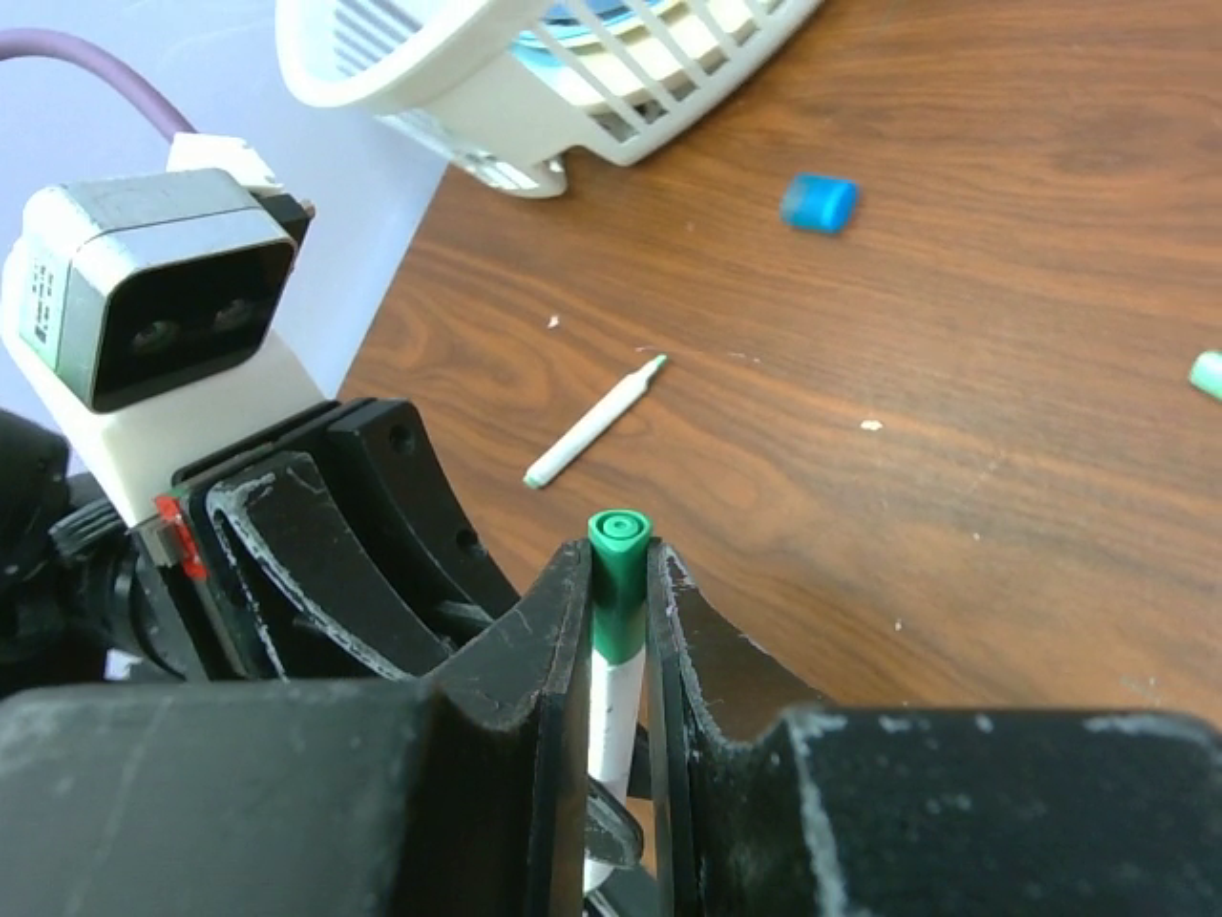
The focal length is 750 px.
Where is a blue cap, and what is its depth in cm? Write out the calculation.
Location: (821, 201)
Endpoints: (784, 196), (852, 209)
Apparent size = √((852 - 784)² + (209 - 196)²) = 69 px
Real size ≈ 3.4 cm
Depth = focal length × real size / apparent size = 750 × 3.4 / 69 = 37.0 cm
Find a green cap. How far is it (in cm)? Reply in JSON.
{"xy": [621, 533], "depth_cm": 13.9}
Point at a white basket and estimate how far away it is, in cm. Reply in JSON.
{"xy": [499, 85], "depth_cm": 39.4}
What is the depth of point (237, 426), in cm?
17.8
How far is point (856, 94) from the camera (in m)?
0.39
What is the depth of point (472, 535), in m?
0.20
